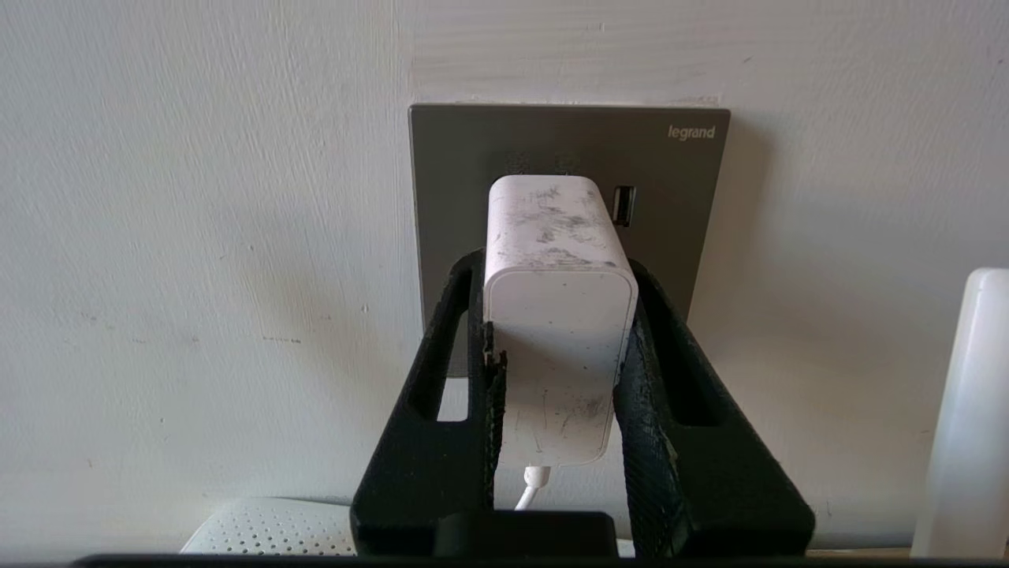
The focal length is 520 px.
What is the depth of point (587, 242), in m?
0.108
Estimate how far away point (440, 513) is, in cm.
6.7
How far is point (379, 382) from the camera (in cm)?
18.9
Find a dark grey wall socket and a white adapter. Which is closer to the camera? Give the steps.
Dark grey wall socket: pixel (670, 206), depth ~ 15.5 cm
White adapter: pixel (560, 315), depth ~ 10.3 cm
Comparison: 10.3 < 15.5
Closer: white adapter
